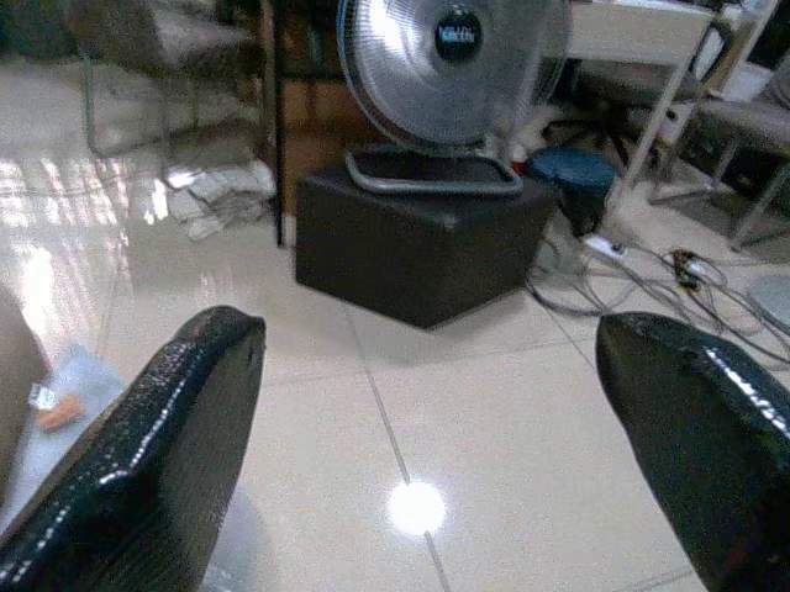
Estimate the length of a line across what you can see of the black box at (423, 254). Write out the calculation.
Physical span ≈ 29.5 cm
Endpoints: (418, 325), (428, 195)
Span in pixels = sqrt((428 - 418)^2 + (325 - 195)^2) = 130 px
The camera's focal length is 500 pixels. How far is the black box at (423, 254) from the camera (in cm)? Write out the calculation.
Distance from the camera = focal length * physical span / span in pixels = 500 * 29.5 / 130 = 113.5 cm
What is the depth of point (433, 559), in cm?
78.6
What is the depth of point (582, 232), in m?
1.36
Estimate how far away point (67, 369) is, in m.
0.58
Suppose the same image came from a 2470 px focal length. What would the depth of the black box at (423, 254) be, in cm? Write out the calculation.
Distance from the camera = focal length * physical span / span in pixels = 2470 * 29.5 / 130 = 560.5 cm
